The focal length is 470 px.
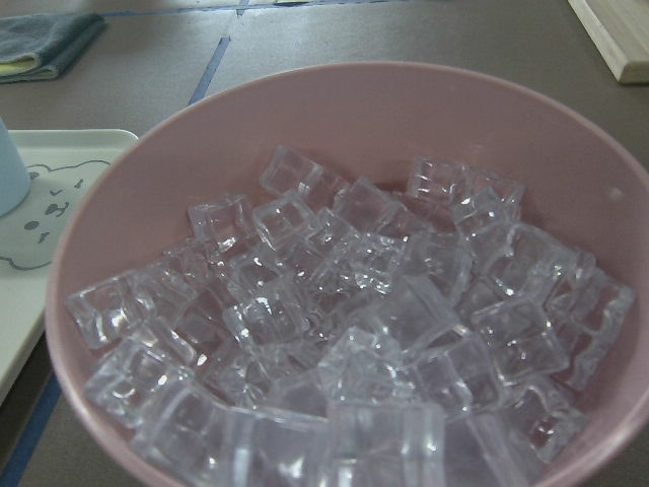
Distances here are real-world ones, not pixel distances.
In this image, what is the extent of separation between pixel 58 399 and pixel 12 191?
16.6cm

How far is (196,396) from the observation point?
136 millimetres

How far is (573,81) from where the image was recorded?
0.371 metres

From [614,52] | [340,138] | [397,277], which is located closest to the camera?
[397,277]

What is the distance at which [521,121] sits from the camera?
202 millimetres

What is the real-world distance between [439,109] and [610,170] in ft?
0.263

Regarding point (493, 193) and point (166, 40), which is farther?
point (166, 40)

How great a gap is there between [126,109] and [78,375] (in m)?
0.330

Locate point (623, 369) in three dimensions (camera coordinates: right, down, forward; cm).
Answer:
(9.1, 3.8, 14.3)

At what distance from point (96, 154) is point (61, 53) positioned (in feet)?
0.619

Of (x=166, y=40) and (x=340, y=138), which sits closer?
(x=340, y=138)

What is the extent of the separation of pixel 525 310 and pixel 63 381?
144mm

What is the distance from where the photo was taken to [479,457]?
111 mm

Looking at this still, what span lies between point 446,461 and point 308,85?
6.94 inches

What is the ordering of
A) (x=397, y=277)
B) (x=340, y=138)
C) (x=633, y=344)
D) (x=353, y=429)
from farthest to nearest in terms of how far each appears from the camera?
1. (x=340, y=138)
2. (x=397, y=277)
3. (x=633, y=344)
4. (x=353, y=429)

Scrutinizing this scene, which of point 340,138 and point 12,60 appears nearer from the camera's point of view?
point 340,138

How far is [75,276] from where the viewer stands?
16.0 centimetres

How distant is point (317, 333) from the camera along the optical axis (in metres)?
0.190

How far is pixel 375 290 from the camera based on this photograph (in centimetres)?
19.3

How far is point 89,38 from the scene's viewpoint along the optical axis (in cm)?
50.7

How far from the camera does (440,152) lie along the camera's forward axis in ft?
0.755

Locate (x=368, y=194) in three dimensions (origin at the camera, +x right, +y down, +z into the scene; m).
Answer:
(0.021, -0.025, 0.223)

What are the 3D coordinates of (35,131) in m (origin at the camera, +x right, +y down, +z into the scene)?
(-0.232, -0.092, 0.377)
